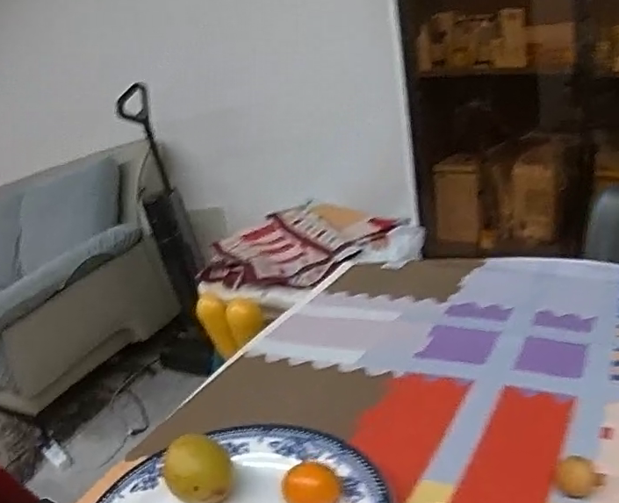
the surface at (182, 271) z-depth - 200 cm
the surface at (56, 449) range from camera - 168 cm
the surface at (483, 502) range from camera - 29 cm
which farther the surface at (528, 334) vs the surface at (509, 53) - The surface at (509, 53)
depth to the surface at (75, 26) - 216 cm
